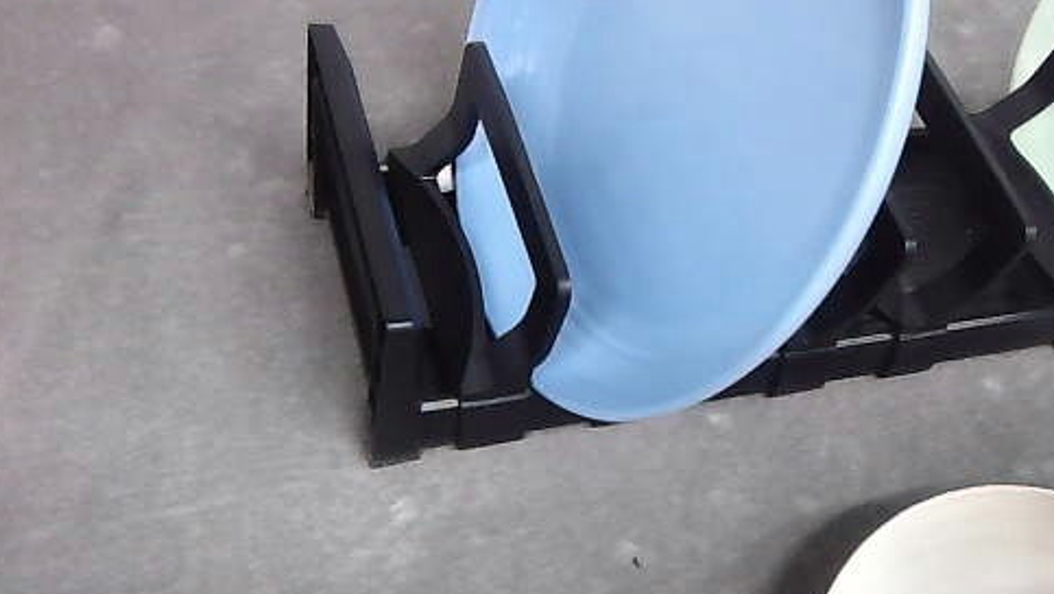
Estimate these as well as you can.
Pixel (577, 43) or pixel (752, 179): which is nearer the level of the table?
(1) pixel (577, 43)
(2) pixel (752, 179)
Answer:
(1)
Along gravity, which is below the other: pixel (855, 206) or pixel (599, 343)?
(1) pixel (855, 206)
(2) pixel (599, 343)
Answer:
(2)
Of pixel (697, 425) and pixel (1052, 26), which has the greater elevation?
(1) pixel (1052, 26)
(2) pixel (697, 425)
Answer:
(1)
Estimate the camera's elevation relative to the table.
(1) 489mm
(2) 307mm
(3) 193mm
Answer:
(2)
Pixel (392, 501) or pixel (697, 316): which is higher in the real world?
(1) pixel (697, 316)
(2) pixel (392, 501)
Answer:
(1)
